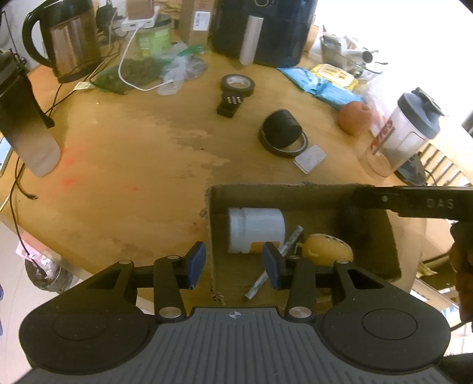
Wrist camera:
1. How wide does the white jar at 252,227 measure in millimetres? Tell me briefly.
Approximately 62 mm.
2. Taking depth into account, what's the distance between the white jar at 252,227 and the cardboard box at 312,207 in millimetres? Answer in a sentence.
It comes to 116 mm.
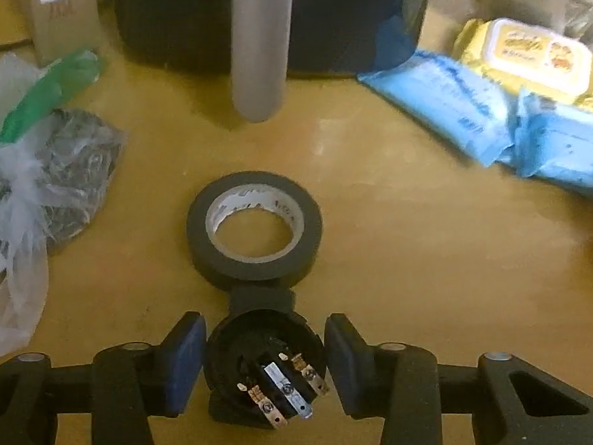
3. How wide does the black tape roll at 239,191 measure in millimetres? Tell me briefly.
Approximately 71 mm.
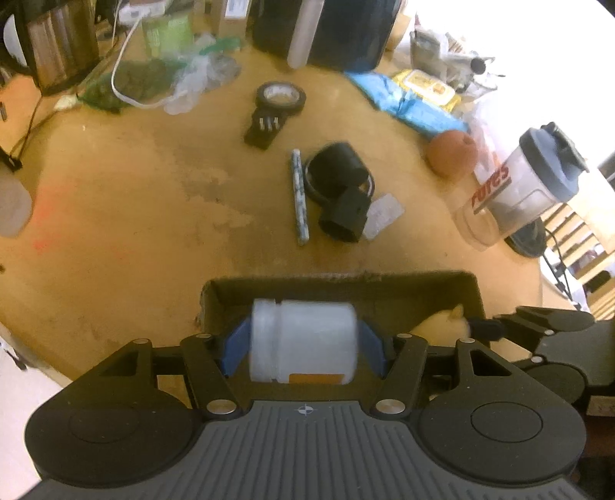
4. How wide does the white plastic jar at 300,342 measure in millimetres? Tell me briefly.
Approximately 49 mm.
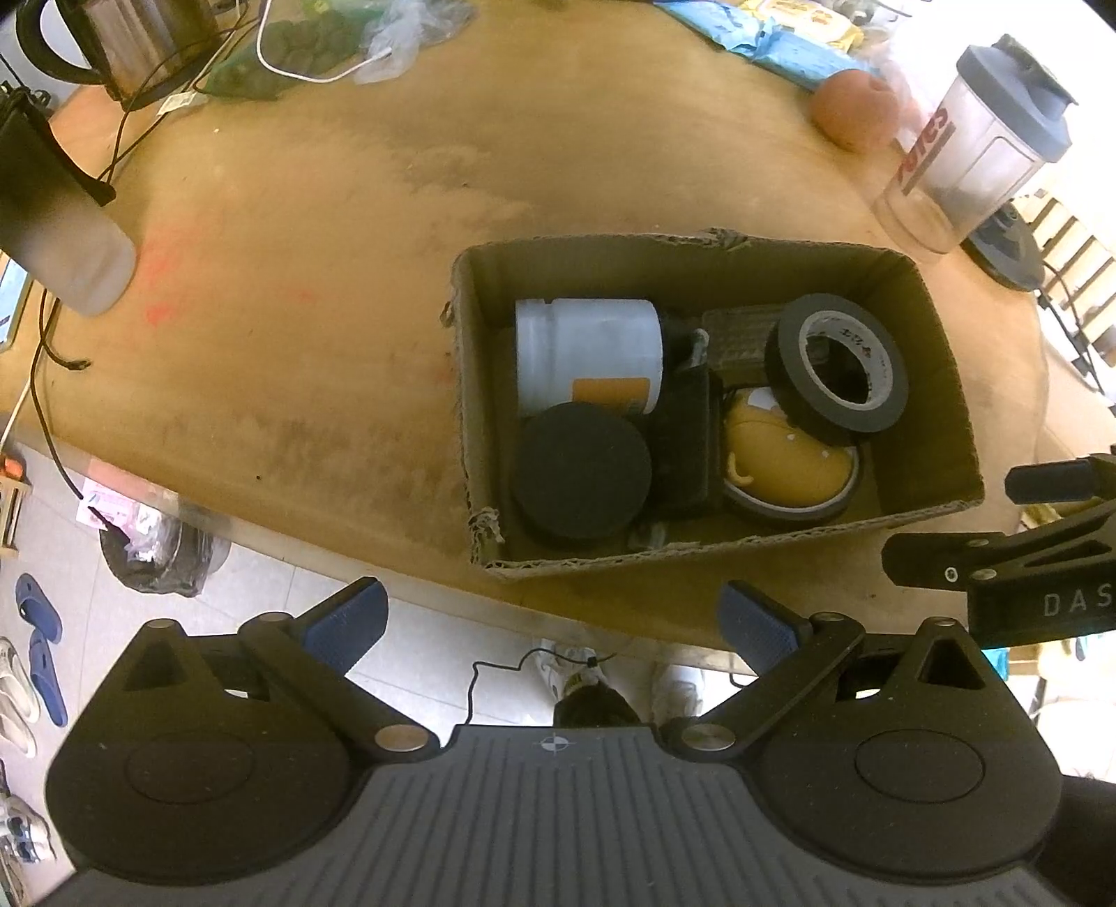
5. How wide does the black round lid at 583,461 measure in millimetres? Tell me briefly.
Approximately 54 mm.
